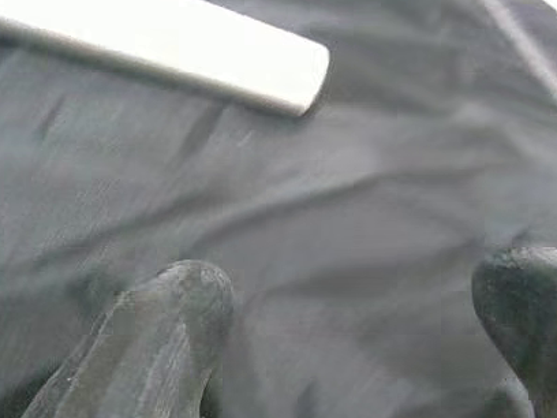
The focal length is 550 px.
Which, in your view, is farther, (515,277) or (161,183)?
(161,183)

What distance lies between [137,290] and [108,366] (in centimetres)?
1.8

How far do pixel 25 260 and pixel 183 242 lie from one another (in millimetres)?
36

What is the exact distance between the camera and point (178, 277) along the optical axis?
89 millimetres

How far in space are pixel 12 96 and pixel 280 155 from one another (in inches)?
3.00

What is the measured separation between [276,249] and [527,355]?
0.076 meters

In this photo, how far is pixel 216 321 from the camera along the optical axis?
0.302ft

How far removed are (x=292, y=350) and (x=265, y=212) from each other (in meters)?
0.040

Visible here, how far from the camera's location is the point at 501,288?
0.092 meters

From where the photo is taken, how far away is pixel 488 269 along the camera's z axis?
9.8 centimetres

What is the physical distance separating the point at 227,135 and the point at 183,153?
1.8cm

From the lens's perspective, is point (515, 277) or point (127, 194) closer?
point (515, 277)

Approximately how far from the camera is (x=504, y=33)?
329 mm

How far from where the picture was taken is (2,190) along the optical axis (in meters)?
0.131

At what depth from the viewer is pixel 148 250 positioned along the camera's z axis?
0.450ft

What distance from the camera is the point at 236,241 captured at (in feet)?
0.481

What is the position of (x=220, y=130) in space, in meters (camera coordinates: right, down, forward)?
(-0.018, -0.025, 0.174)

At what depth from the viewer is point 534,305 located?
0.082 m

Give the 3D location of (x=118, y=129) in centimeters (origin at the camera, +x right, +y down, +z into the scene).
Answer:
(-4.5, -2.3, 15.8)

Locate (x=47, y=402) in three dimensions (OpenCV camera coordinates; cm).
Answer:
(-2.7, 2.2, 6.5)
